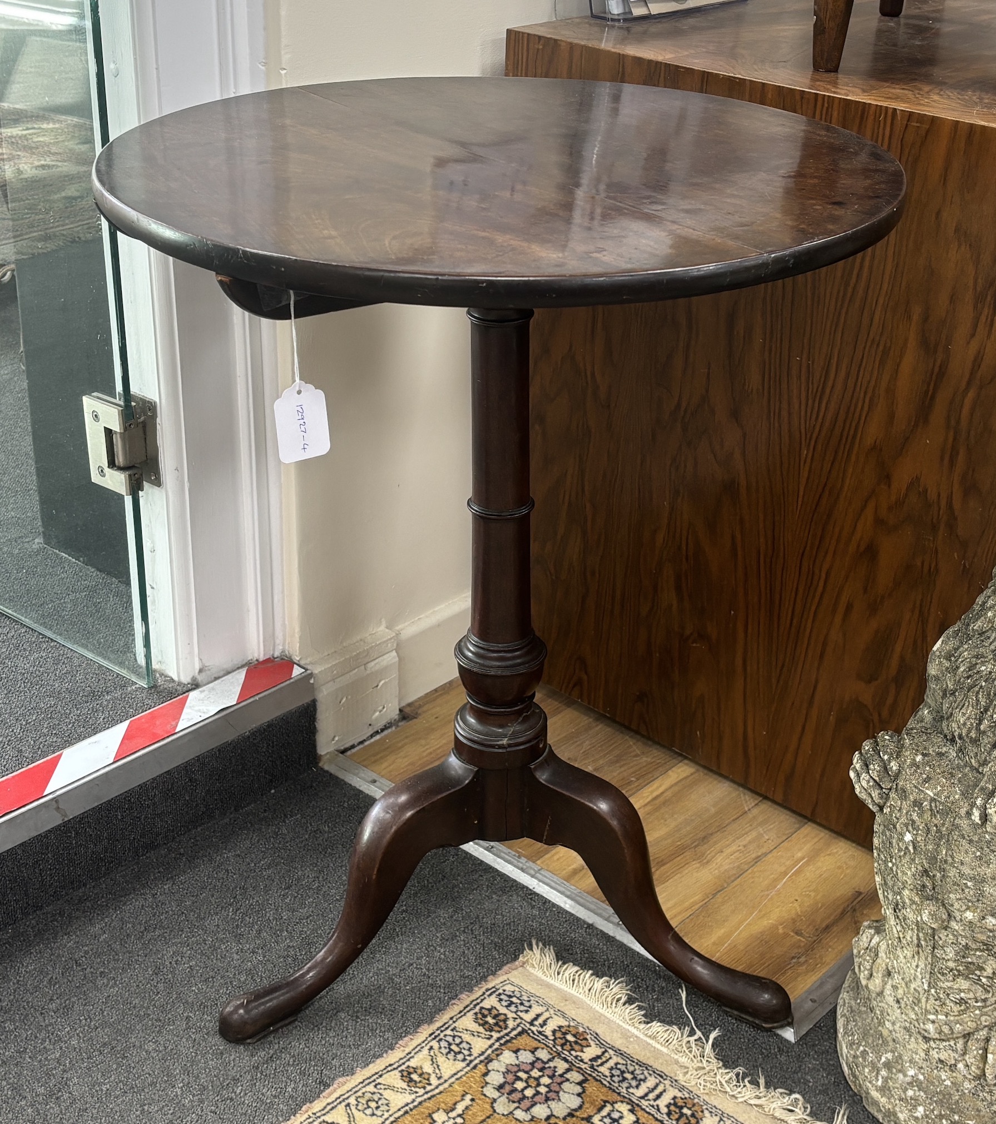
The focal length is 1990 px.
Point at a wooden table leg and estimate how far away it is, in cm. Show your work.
Pixel: (500, 742)
Opposite edges: (500, 315), (500, 837)
Size in pixels = 837 - 315 = 522 px
Actual size ~ 42.9 cm
Distance = focal length * actual size / size in pixels = 1990 * 42.9 / 522 = 163.5 cm
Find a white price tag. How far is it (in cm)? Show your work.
Pixel: (301, 423)
Opposite edges: (301, 382), (301, 460)
Size in pixels = 460 - 382 = 78 px
Actual size ~ 5.9 cm
Distance = focal length * actual size / size in pixels = 1990 * 5.9 / 78 = 150.5 cm
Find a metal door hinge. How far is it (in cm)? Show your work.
Pixel: (122, 443)
Opposite edges: (107, 394), (135, 490)
Size in pixels = sqrt((135 - 107)**2 + (490 - 394)**2) = 100 px
Actual size ~ 9.1 cm
Distance = focal length * actual size / size in pixels = 1990 * 9.1 / 100 = 181.1 cm
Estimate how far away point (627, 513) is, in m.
1.923
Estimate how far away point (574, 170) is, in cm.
144.0
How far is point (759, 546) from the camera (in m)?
1.829
